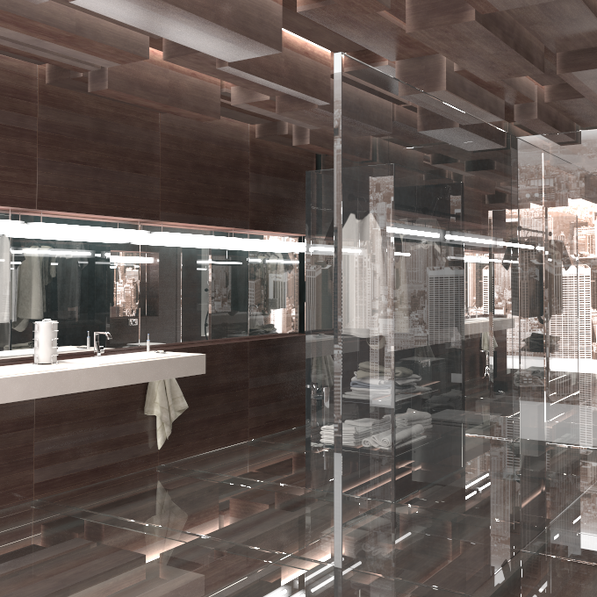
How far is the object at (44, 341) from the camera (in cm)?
461.7
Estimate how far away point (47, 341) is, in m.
4.548
